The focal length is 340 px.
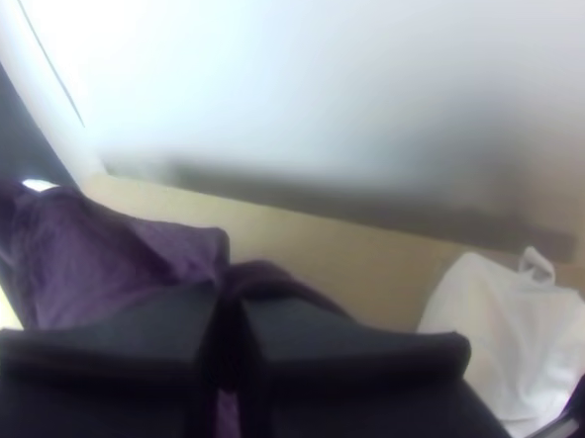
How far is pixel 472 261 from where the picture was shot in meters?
0.403

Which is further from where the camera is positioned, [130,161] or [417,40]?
[130,161]

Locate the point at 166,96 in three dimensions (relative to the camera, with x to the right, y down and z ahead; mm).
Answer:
(-325, -325, 811)

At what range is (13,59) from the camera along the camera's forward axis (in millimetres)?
1005

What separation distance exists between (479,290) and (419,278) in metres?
0.111

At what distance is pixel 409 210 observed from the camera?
75.2 centimetres

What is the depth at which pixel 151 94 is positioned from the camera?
828mm

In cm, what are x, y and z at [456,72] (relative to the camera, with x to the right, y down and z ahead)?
(28.1, -23.0, 47.7)

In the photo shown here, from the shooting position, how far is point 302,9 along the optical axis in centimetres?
50.2

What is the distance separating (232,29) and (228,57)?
7.2cm

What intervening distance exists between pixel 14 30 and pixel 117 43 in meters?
0.706

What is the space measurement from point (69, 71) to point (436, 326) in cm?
125.0

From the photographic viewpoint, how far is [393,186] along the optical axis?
72.2cm

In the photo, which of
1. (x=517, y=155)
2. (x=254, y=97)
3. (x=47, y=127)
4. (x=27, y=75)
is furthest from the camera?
(x=47, y=127)

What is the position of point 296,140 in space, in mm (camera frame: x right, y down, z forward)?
(11, -174, 749)

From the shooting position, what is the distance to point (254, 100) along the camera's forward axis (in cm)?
70.5

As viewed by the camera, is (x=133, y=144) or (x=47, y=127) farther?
(x=47, y=127)

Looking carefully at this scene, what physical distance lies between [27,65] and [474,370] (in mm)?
1688

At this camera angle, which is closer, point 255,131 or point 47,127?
point 255,131

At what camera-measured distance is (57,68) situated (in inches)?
36.25

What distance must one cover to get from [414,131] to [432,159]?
0.071 metres

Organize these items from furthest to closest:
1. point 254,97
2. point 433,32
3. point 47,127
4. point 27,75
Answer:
1. point 47,127
2. point 27,75
3. point 254,97
4. point 433,32

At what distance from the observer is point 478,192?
0.629 metres
